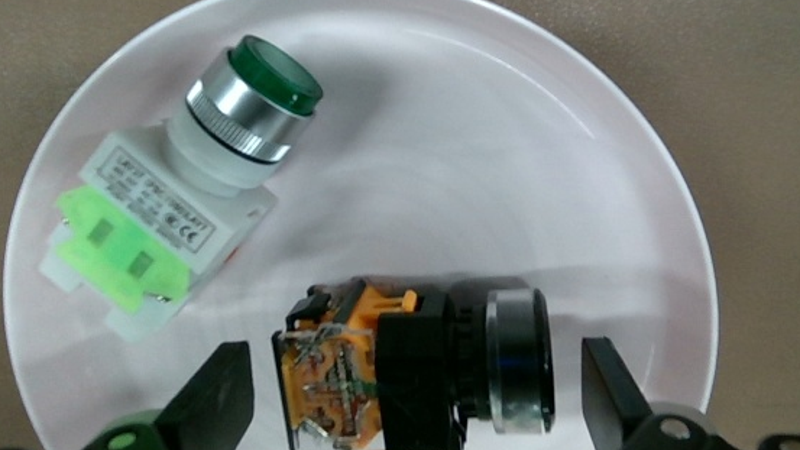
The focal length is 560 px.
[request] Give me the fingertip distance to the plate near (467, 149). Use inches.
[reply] 2.4 inches.
